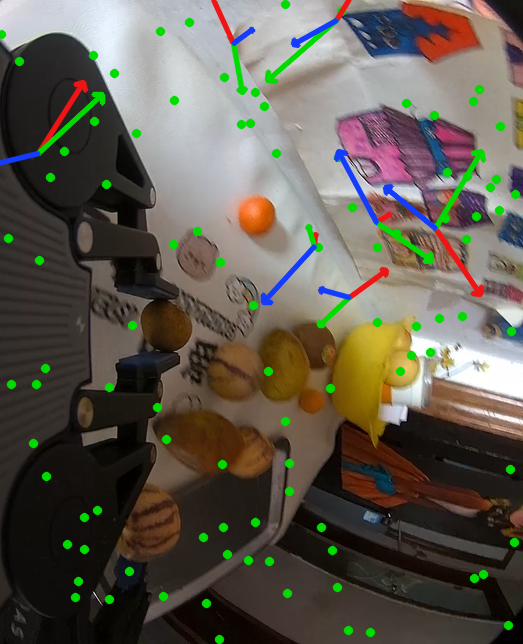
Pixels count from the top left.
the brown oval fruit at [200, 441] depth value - 8.0 inches
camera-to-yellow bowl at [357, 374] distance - 16.0 inches
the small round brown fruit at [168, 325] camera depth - 5.3 inches
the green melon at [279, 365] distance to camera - 10.7 inches
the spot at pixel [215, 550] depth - 12.1 inches
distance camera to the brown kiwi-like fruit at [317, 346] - 12.4 inches
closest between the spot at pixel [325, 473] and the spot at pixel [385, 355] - the spot at pixel [385, 355]
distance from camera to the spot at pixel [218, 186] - 8.4 inches
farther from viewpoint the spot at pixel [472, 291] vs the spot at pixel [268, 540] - the spot at pixel [268, 540]
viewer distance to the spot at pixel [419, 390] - 14.8 inches
